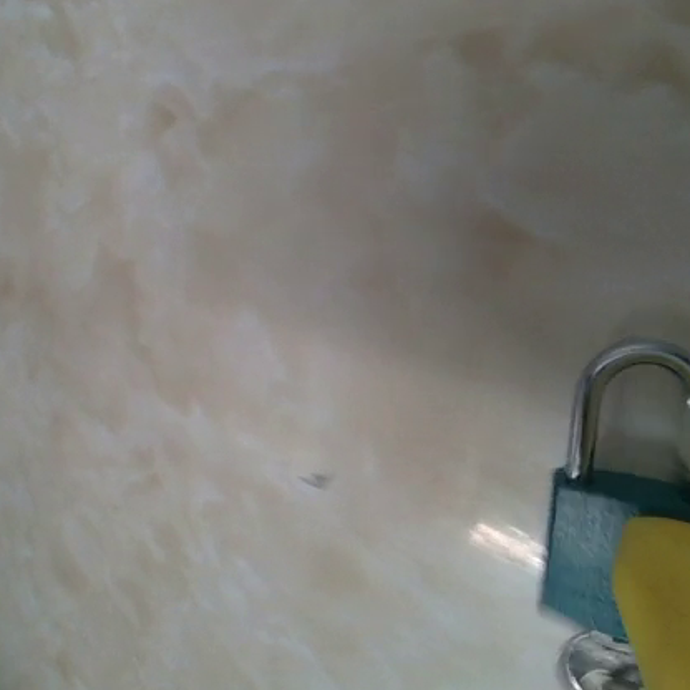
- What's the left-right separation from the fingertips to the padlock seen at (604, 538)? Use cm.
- right 5.2 cm
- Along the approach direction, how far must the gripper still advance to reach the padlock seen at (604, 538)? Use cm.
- roughly 1.1 cm
